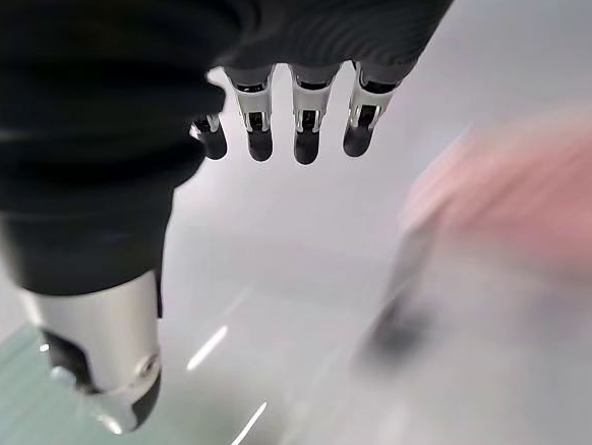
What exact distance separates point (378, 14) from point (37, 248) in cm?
8.3

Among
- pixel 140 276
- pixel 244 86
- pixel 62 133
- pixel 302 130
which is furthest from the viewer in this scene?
pixel 302 130

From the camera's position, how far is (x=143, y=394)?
100 mm

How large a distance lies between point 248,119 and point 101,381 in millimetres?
150

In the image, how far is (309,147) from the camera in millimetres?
229

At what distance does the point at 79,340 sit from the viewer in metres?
0.069

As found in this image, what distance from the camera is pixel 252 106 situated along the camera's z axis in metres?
0.175

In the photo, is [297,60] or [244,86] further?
[244,86]

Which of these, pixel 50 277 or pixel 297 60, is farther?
pixel 297 60

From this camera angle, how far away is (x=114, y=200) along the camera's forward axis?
2.40 inches

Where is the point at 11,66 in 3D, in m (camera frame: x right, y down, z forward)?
(-0.041, -0.023, 0.045)

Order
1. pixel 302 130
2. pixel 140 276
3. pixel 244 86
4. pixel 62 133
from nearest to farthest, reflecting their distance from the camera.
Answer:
pixel 62 133
pixel 140 276
pixel 244 86
pixel 302 130

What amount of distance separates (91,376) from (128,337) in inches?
0.50

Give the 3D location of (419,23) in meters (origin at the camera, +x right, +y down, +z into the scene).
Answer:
(0.028, -0.045, 0.076)

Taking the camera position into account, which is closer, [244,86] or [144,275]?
[144,275]

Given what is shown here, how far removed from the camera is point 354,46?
8.1 cm

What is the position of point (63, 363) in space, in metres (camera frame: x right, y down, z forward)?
(-0.054, 0.033, 0.071)

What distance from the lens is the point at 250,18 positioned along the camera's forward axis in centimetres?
6.6

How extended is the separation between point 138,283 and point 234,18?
6.0cm

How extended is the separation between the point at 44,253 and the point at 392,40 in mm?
88

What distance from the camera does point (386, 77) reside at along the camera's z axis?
0.107 m

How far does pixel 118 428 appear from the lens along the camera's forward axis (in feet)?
0.340

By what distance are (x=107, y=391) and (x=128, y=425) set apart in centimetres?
3.1
